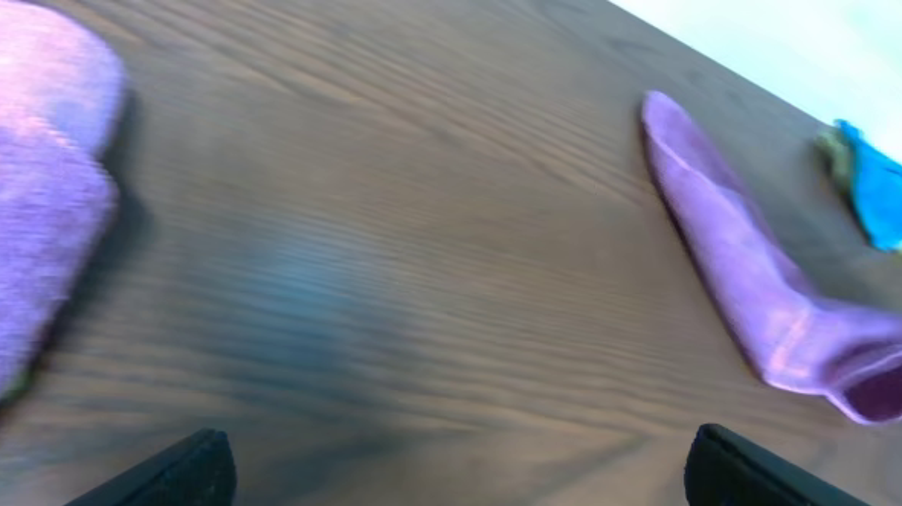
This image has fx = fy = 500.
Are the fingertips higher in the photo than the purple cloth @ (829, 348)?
no
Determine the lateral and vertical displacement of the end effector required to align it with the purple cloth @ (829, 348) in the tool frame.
right 25.8 centimeters, then down 12.0 centimeters
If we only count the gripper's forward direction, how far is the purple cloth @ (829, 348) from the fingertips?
20.9 centimeters
